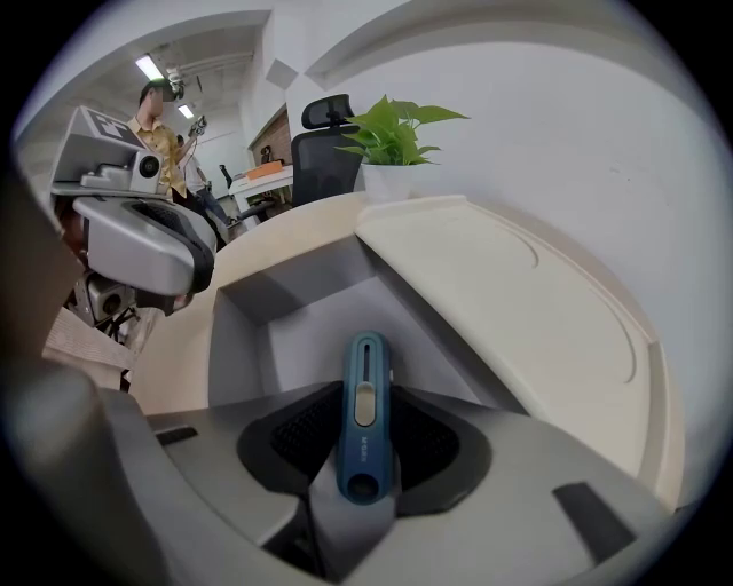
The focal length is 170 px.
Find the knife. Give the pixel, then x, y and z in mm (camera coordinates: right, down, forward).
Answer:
[364,418], at (-2, 74, 93)

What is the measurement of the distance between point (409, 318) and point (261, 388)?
0.439 ft

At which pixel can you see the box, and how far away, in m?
(291, 303), 0.155 m

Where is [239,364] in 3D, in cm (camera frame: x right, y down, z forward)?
(-8.8, 4.7, 9.8)

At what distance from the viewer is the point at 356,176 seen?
0.833m

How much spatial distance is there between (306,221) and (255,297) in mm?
269

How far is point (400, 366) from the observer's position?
0.123 meters

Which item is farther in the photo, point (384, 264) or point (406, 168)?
point (406, 168)

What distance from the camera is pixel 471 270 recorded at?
9.9 cm

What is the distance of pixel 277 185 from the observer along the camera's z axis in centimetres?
91.4

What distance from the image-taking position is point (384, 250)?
0.116 metres

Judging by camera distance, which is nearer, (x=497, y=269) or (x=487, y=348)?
(x=487, y=348)

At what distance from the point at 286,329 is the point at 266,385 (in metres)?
0.052

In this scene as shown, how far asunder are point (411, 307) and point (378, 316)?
31 mm

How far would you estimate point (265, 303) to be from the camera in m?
0.140

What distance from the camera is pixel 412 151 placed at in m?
0.234

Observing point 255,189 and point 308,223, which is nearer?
point 308,223

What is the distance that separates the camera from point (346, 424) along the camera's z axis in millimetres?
91

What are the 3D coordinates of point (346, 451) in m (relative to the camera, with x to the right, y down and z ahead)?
(-0.013, 0.090, 0.080)
